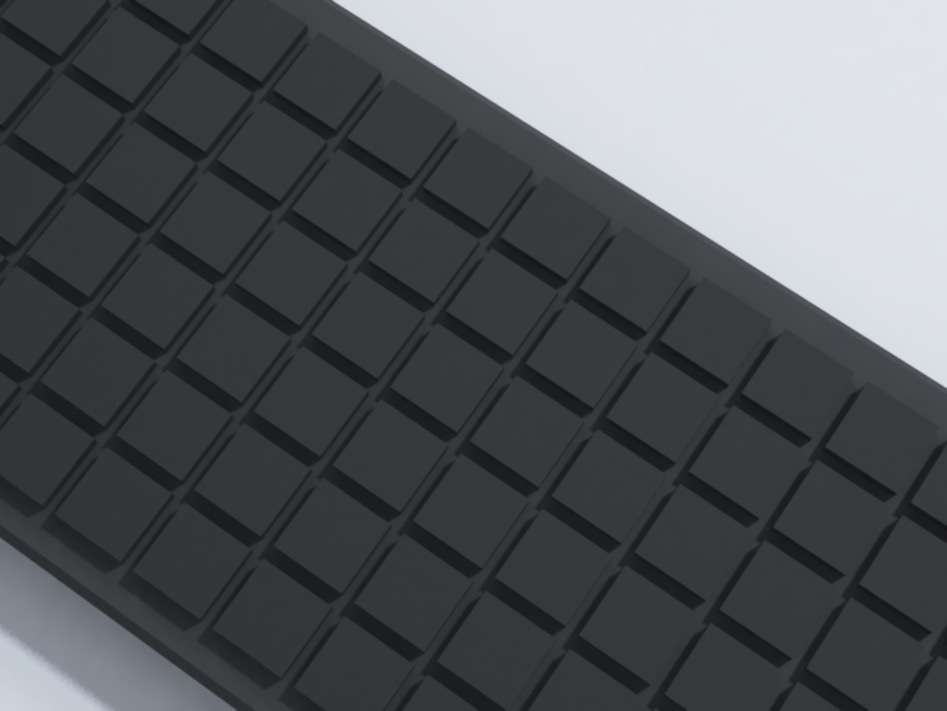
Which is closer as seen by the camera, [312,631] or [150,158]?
[312,631]

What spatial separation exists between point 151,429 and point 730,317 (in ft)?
0.38

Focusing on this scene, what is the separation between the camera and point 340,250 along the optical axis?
0.34 m

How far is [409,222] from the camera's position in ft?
1.10

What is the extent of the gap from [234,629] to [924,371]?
0.488ft

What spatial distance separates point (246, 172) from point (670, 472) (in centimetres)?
10.5

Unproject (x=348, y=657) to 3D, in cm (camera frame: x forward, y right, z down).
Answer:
(30.9, -2.3, 5.6)

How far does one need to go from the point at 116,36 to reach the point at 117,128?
0.065 feet

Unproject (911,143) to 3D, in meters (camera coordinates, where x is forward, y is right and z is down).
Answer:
(0.357, 0.094, -0.046)

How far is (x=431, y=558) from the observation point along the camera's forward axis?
0.32m

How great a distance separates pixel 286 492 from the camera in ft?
1.04

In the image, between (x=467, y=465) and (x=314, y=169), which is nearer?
(x=467, y=465)

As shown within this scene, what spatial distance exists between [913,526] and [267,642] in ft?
0.41

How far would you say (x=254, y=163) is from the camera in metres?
0.34

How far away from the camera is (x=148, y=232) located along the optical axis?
33.7 centimetres

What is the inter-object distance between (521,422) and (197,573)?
68mm

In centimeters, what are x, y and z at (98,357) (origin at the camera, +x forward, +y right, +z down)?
(32.7, -7.4, 0.0)

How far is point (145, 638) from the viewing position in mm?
315

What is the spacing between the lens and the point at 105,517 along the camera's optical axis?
1.041ft

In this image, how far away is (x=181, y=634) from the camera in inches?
12.36

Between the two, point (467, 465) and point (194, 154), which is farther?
point (194, 154)
